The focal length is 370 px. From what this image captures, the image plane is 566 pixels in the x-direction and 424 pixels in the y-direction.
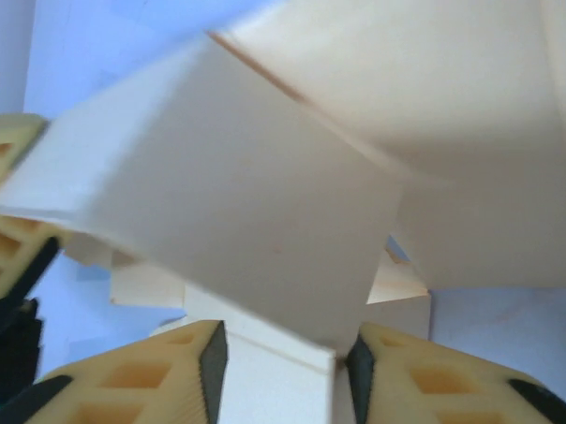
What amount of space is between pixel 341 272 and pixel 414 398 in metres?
0.031

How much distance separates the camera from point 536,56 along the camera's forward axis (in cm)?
10.5

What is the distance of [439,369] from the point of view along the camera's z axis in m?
0.071

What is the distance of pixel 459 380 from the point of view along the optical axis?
2.69 inches

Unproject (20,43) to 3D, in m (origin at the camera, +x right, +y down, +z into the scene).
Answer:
(-0.435, -0.279, 0.599)

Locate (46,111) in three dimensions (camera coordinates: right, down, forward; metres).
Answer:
(-0.312, -0.132, 0.478)

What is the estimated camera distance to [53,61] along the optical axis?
467 mm

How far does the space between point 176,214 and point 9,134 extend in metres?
0.083

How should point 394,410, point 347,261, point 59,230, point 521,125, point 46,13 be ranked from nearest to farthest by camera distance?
point 394,410 → point 347,261 → point 521,125 → point 59,230 → point 46,13

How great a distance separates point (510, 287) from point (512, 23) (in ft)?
0.260

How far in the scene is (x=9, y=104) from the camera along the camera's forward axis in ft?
1.966

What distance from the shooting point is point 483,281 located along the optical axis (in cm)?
11.2

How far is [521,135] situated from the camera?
10.7cm

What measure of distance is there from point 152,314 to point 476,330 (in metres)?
0.203

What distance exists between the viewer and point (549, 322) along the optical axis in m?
0.100

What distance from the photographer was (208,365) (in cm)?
7.9

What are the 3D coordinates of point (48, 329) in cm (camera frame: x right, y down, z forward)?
(-26.3, 13.2, 41.0)

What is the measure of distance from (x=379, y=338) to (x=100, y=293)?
293 millimetres

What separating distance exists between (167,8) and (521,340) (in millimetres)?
285

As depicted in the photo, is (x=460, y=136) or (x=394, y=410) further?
(x=460, y=136)

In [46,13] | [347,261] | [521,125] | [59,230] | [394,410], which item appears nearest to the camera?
[394,410]

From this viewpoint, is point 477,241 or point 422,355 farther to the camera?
point 477,241

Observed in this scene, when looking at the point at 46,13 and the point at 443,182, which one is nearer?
the point at 443,182
